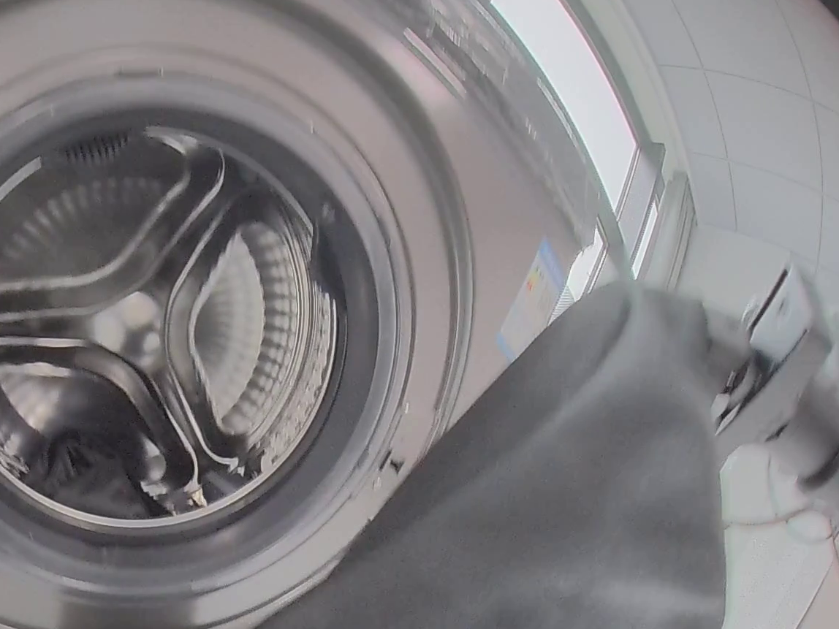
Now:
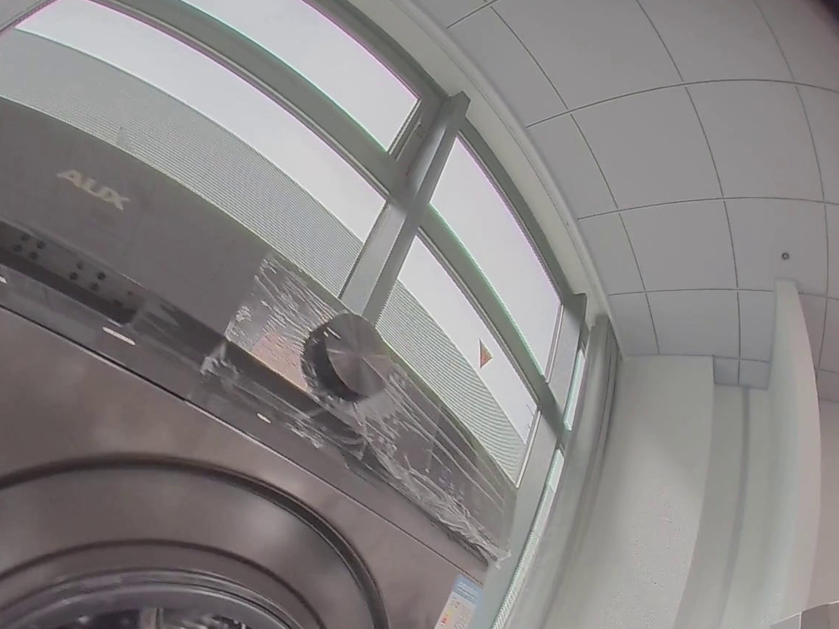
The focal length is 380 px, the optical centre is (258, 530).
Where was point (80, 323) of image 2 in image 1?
out of view
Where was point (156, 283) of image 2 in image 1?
out of view
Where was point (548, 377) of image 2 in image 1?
[618, 216]
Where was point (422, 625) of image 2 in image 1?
[506, 269]
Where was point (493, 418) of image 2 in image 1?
hidden
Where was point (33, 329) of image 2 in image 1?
out of view
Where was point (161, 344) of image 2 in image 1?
out of view
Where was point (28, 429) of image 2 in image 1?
out of view
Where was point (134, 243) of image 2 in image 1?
out of view
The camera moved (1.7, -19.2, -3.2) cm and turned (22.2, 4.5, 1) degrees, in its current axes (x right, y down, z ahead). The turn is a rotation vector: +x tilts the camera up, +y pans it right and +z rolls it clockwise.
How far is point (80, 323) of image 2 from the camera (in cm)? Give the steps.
Same point in image 1: out of view, so can't triangulate
Depth by eye: about 16.8 cm
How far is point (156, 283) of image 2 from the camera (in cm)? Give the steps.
Same point in image 1: out of view, so can't triangulate
Depth by eye: about 17.1 cm
